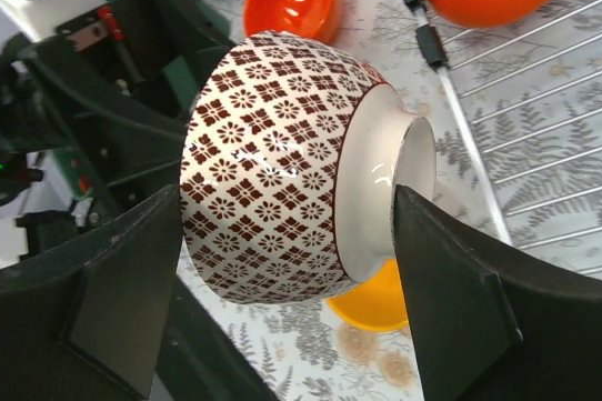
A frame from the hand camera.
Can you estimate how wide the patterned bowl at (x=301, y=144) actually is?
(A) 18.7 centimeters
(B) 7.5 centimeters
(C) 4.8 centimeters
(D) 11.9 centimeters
B
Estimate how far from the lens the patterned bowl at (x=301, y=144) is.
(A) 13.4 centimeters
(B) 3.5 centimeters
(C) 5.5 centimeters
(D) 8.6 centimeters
A
